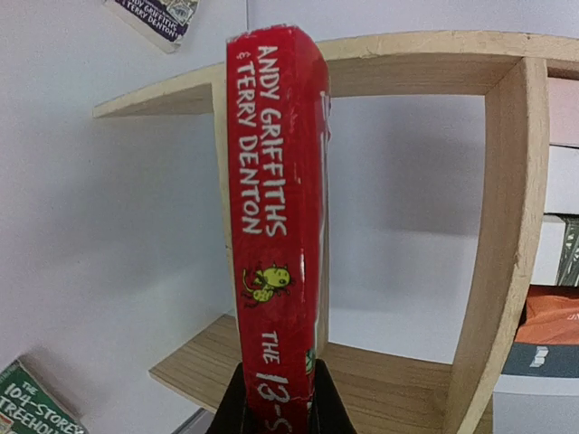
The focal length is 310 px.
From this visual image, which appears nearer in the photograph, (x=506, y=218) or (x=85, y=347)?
(x=506, y=218)

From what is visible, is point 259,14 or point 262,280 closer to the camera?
point 262,280

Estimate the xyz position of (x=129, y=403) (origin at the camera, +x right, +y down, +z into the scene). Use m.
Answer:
(-0.236, 0.287, 0.380)

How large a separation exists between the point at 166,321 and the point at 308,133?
474 mm

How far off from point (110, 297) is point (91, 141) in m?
0.202

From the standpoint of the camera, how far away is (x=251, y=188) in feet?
0.204

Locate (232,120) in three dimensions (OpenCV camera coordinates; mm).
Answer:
(-10, -20, 62)

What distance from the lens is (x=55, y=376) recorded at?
10.97 inches

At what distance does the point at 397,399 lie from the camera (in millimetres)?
333

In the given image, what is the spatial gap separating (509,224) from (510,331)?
72 millimetres

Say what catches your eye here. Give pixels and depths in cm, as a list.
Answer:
- red book (276, 226): 6.2 cm

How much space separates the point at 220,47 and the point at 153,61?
0.532ft

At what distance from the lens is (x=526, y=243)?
143 mm

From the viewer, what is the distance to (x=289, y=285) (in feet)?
0.204

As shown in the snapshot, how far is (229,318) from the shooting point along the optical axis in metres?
0.571

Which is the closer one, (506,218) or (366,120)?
(506,218)

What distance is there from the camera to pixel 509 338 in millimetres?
158

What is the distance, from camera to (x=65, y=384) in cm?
28.9
